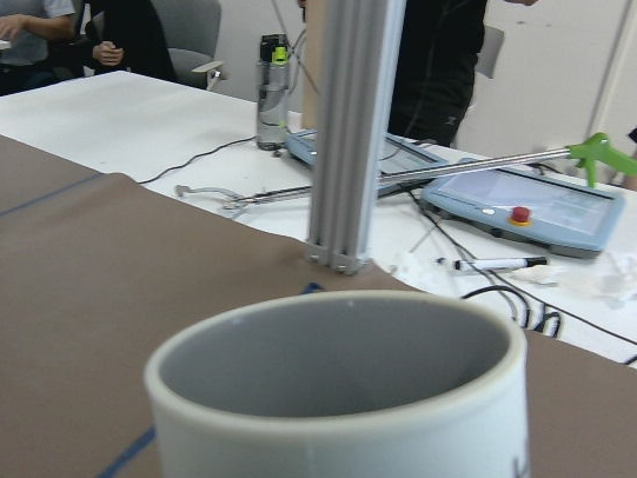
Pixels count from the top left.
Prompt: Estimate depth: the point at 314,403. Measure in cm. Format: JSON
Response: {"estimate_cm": 16.1}

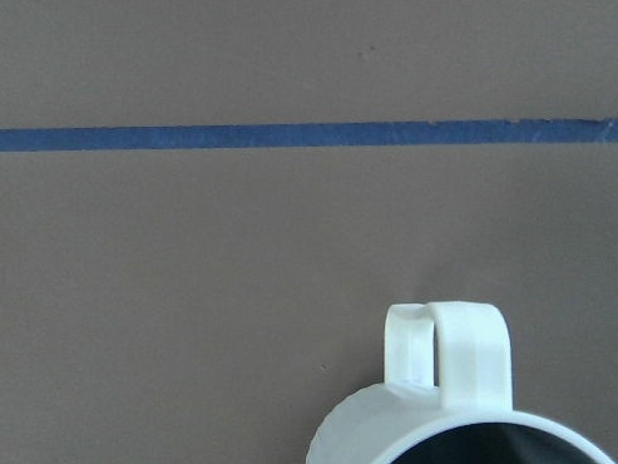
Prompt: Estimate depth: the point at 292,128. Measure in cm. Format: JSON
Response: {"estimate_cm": 24.6}

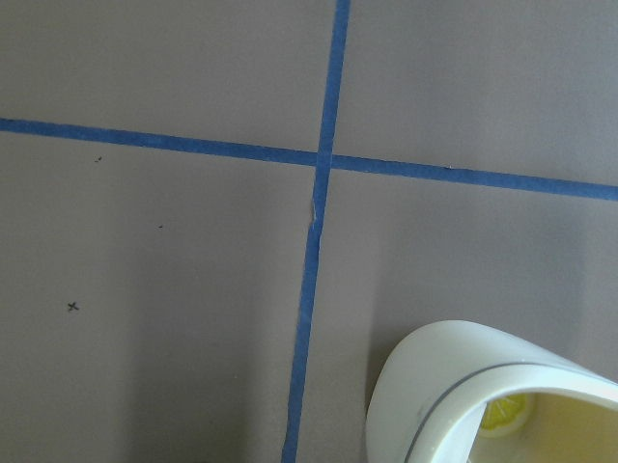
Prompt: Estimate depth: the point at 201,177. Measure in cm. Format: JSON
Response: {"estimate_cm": 32.0}

